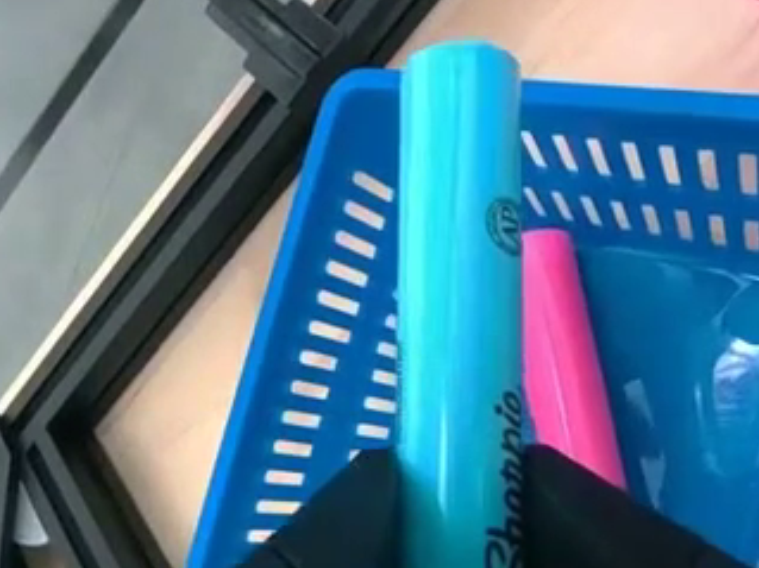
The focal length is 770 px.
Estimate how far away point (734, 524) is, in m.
0.161
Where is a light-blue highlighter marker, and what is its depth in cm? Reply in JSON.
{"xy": [455, 369], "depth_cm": 9.4}
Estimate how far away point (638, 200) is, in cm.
15.8
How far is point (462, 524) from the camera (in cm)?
9.0
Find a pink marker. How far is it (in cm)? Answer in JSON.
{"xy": [569, 369], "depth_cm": 16.5}
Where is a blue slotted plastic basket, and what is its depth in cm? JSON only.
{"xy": [339, 324], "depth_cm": 18.0}
